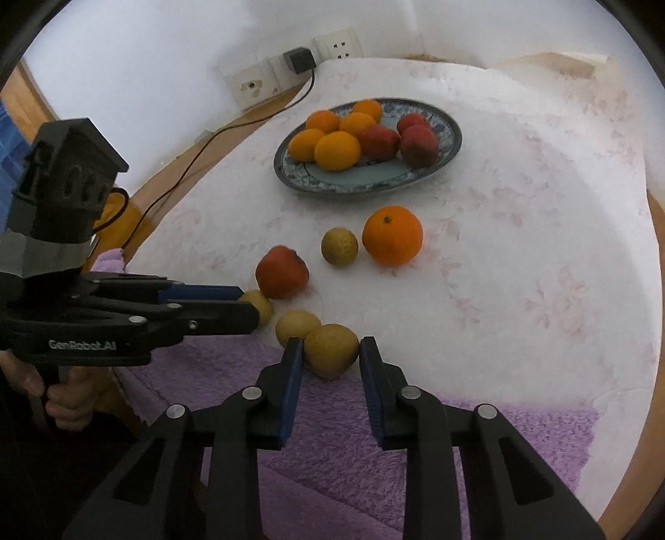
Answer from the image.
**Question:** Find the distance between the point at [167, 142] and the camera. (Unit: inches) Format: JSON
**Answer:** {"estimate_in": 15.3}

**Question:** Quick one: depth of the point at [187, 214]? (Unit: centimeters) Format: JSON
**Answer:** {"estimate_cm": 26.9}

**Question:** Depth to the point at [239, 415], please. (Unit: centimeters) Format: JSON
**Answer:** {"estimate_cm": 6.6}

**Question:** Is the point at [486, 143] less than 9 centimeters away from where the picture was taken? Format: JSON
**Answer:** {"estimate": false}

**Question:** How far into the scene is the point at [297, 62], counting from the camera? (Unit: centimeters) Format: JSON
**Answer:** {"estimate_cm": 30.7}

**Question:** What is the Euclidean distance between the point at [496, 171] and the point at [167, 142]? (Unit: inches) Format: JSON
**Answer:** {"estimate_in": 22.1}

